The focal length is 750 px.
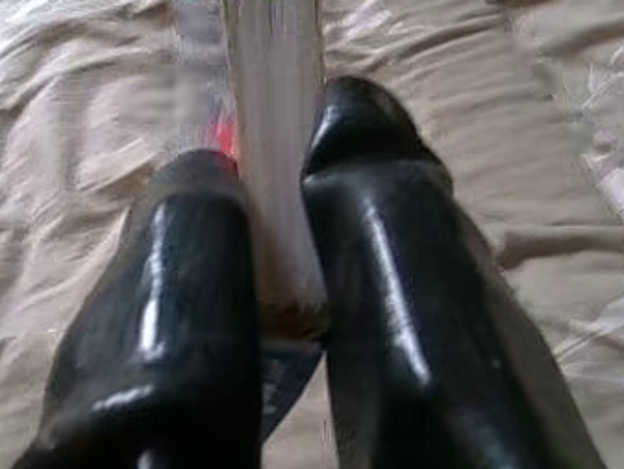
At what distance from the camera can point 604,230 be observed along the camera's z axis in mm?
451

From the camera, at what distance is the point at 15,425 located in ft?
1.387

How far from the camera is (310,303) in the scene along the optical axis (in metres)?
0.081

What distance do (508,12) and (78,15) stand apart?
0.369 m

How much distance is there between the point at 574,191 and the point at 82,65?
1.317ft

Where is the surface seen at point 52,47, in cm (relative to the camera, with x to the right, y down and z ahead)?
(-22.7, -16.2, 63.7)

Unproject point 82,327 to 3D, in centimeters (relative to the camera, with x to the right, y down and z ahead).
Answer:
(-2.4, 1.0, 7.7)

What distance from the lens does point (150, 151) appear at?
0.546 meters

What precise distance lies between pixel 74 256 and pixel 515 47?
354 millimetres

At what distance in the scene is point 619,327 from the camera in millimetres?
413

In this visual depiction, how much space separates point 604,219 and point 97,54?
0.421m

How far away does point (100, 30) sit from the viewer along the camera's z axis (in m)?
0.641

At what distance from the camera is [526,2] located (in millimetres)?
525

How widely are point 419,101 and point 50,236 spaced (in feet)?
0.929

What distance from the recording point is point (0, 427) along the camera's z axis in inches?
16.65

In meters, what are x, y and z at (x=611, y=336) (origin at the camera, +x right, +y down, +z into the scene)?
(0.162, 0.056, 0.410)

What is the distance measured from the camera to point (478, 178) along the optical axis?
499 millimetres

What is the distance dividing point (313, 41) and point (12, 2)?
689 mm
